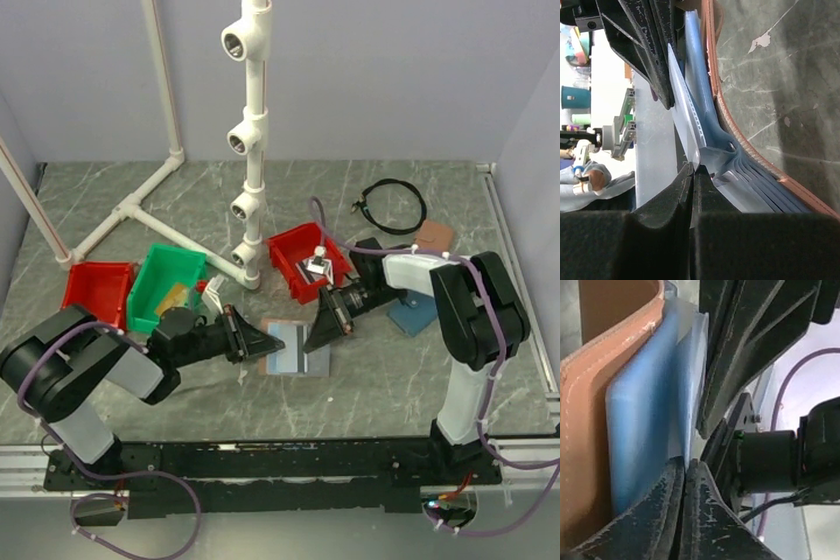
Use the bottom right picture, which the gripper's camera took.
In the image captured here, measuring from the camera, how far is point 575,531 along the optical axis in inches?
4.59

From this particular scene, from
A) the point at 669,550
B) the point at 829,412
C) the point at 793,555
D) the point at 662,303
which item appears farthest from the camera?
the point at 793,555

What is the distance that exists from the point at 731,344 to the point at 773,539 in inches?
21.11

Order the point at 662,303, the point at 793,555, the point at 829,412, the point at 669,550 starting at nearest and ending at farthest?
the point at 669,550, the point at 662,303, the point at 829,412, the point at 793,555

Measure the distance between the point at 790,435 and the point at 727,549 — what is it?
409 mm

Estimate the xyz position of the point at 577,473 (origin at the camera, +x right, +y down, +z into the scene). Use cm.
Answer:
(-2.8, 1.2, 11.2)

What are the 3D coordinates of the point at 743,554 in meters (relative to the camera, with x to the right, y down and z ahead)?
(0.007, 0.022, 0.078)

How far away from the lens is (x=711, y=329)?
18.0 cm

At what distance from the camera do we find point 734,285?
17.7cm

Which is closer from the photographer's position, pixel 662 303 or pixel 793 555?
pixel 662 303

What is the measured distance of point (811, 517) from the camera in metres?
1.110

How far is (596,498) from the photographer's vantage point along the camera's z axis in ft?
0.393

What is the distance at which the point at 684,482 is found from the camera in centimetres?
12.0

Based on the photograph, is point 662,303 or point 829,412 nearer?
point 662,303

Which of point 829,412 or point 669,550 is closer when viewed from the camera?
point 669,550

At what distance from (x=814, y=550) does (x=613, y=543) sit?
115.0cm

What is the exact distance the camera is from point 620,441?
0.379ft

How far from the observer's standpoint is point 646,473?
12.6cm

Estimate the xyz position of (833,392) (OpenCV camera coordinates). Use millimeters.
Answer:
(207, -43, 748)

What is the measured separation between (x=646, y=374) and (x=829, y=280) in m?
0.122

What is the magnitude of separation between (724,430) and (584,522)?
15.33 inches

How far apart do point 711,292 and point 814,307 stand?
6.3cm

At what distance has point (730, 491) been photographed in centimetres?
46.3
